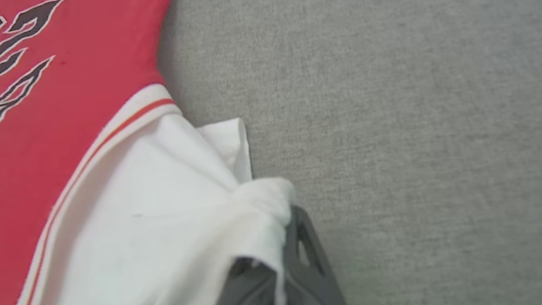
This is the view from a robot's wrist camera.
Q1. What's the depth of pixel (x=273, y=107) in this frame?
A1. Approximately 17.4 centimeters.

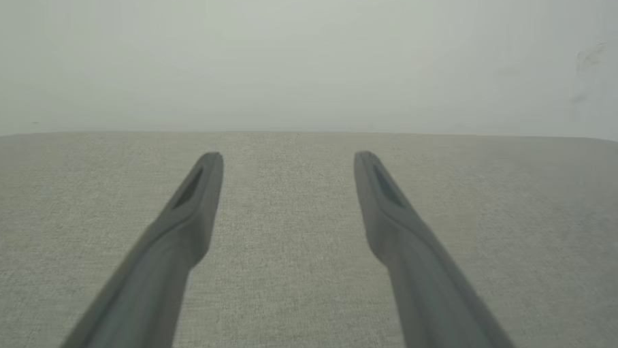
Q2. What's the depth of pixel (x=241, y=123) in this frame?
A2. Approximately 62.4 centimeters.

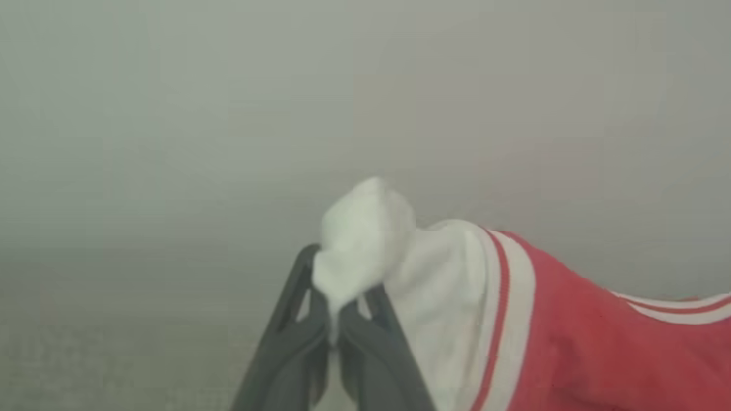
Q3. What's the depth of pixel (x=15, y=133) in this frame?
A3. Approximately 28.8 centimeters.

